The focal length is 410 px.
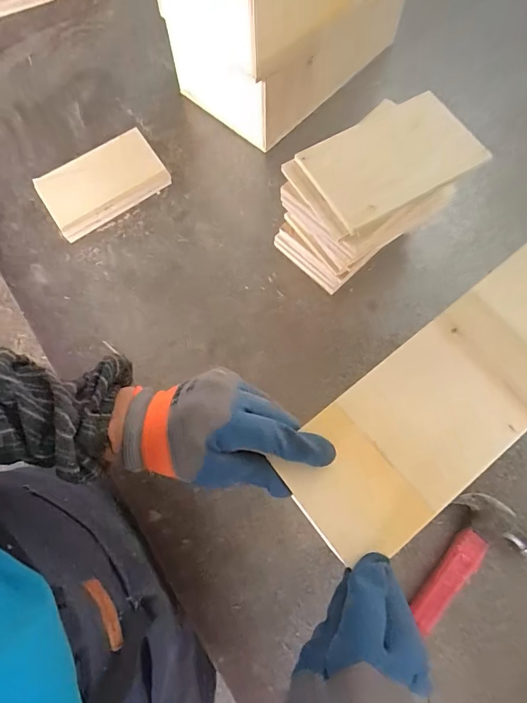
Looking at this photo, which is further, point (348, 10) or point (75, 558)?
point (348, 10)

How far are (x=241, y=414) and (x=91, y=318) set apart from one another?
0.384 metres

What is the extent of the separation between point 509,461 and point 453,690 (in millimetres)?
263

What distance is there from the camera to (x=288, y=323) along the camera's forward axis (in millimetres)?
592

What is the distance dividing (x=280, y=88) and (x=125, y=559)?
65.3 cm

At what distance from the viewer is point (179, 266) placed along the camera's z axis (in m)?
0.622

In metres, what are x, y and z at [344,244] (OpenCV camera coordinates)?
(0.087, -0.116, 0.449)

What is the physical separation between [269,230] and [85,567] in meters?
0.489

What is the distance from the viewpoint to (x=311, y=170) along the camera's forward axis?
0.463 metres

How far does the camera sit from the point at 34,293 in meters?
0.619

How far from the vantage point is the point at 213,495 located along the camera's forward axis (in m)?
0.524

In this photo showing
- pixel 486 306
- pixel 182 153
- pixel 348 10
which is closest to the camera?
pixel 486 306

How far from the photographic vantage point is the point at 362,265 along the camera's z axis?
61.4 centimetres

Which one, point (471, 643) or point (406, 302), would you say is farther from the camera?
point (406, 302)

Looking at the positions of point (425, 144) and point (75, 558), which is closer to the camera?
point (75, 558)

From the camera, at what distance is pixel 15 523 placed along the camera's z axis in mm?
364

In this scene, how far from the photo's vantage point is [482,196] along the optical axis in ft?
2.155

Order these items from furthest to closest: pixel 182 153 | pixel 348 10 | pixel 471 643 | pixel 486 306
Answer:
pixel 182 153
pixel 348 10
pixel 471 643
pixel 486 306

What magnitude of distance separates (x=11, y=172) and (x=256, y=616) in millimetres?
769

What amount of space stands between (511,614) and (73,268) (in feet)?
2.365

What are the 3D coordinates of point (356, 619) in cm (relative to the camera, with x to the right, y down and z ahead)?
(5.8, 16.6, 25.7)

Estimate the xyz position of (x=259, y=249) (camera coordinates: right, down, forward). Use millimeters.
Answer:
(-6, -154, 625)

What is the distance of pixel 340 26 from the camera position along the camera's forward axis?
60.0 cm
